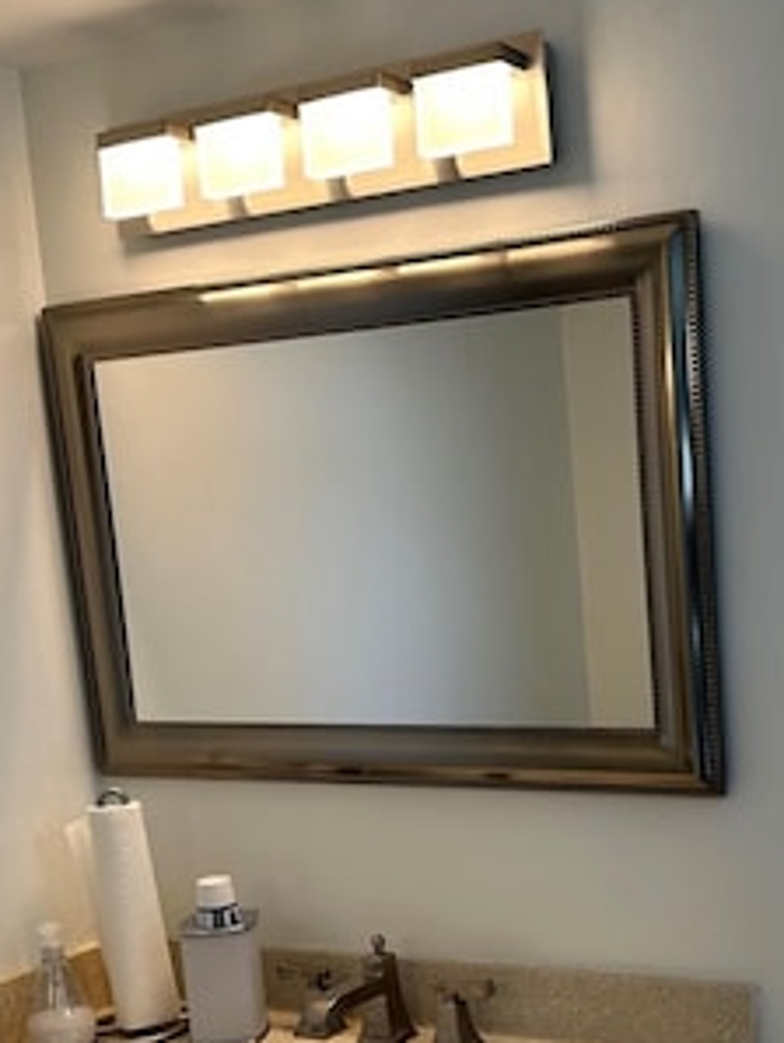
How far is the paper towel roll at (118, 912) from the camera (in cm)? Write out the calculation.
Opposite edges: (102, 788), (149, 1034)
Actual size: about 31.5 cm
Size in pixels = sqrt((149 - 102)^2 + (1034 - 788)^2) = 250 px
Focal length: about 1500 px
Distance = focal length * actual size / size in pixels = 1500 * 31.5 / 250 = 189.0 cm
